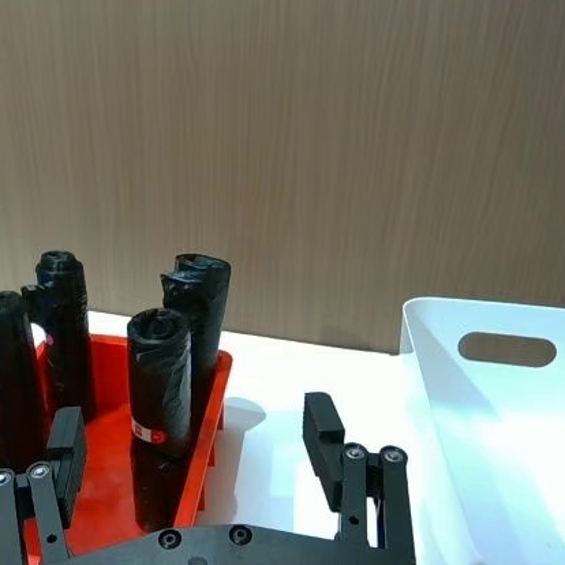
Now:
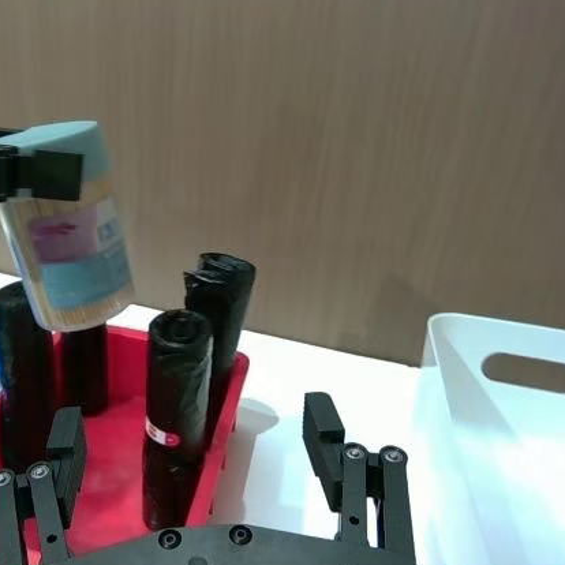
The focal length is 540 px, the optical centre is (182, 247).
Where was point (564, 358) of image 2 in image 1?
[536, 333]
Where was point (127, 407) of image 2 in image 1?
[115, 415]
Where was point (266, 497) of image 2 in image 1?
[257, 490]
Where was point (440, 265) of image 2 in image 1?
[411, 252]
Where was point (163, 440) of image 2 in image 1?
[149, 437]
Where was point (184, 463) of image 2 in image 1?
[172, 459]
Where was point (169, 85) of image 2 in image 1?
[137, 95]
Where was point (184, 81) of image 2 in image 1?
[151, 90]
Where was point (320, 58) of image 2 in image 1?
[279, 59]
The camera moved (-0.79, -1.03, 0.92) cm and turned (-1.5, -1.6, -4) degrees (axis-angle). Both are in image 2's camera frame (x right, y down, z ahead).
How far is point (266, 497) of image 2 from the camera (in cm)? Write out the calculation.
Same point in image 1: (257, 490)
Lens distortion: small
With the camera's turn undone = (257, 490) rotated by (1.5, 1.6, 4) degrees = (255, 479)
Shift in y = 479 - 497 = -18 px
Pixels from centre = 479 - 247 = 232 px
Depth = (focal length * move down - pixels from centre * move ahead) / shift = (540 * (-1.03) - 232 * 0.92) / (-18) = (-556.2 - 213.44) / (-18) = -769.64 / (-18) = 42.8 cm
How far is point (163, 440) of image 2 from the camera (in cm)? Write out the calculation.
Same point in image 1: (149, 437)
Lens distortion: small
With the camera's turn undone = (149, 437) rotated by (1.5, 1.6, 4) degrees = (152, 419)
Shift in y = 419 - 440 = -21 px
Pixels from centre = 419 - 247 = 172 px
Depth = (focal length * move down - pixels from centre * move ahead) / shift = (540 * (-1.03) - 172 * 0.92) / (-21) = (-556.2 - 158.24) / (-21) = -714.44 / (-21) = 34.0 cm
